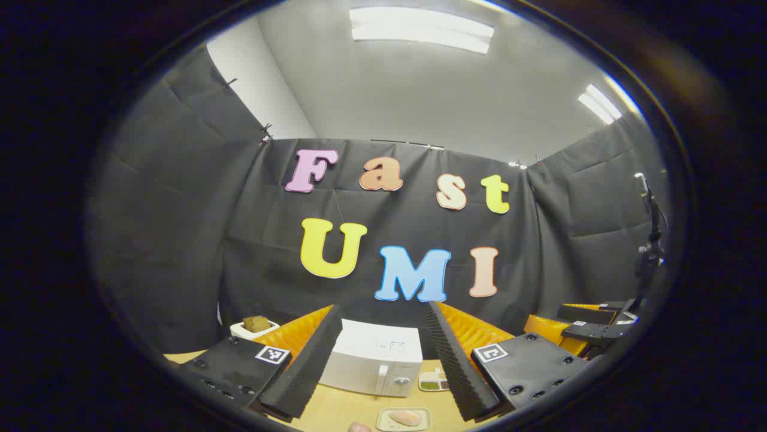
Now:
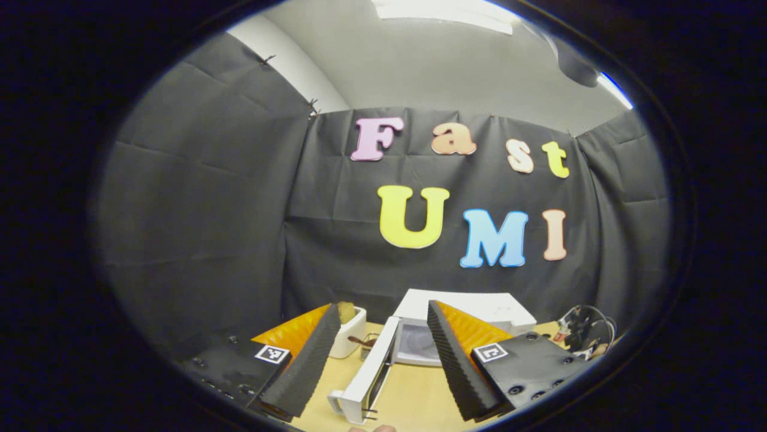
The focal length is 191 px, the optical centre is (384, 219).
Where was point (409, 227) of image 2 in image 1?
[326, 258]
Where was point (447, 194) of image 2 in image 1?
[365, 230]
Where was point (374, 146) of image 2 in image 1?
[307, 178]
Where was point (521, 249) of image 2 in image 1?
[442, 286]
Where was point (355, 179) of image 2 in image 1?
[285, 208]
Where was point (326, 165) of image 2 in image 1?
[263, 193]
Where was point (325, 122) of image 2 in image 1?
[272, 149]
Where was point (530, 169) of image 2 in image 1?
[460, 205]
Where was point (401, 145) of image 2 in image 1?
[331, 178]
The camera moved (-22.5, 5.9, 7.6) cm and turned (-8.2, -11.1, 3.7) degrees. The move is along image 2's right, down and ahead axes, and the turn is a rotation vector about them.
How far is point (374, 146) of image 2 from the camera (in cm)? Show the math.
Match in image 1: (307, 178)
Lens distortion: too large to triangulate
Depth by eye ~ 106.1 cm
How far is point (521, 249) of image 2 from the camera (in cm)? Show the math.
Match in image 1: (442, 286)
Lens distortion: too large to triangulate
Depth by eye ~ 80.6 cm
